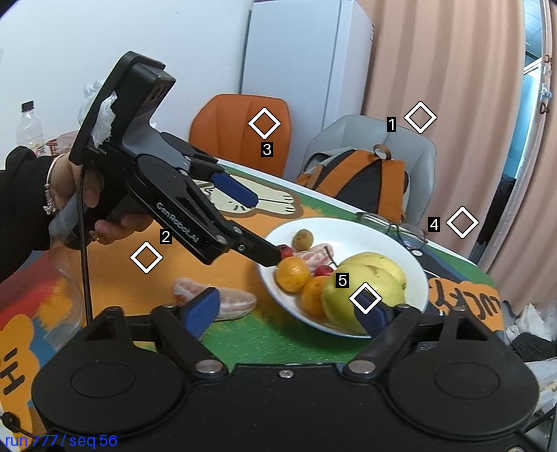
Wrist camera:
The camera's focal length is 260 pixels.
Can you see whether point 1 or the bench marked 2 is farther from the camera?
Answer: point 1
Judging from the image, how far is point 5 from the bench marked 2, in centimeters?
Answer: 28.0 cm
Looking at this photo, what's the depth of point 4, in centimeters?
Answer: 120.8 cm
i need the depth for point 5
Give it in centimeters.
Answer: 11.8 cm
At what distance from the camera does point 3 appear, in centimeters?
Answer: 103.5 cm
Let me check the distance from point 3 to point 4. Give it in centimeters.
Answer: 117.5 cm
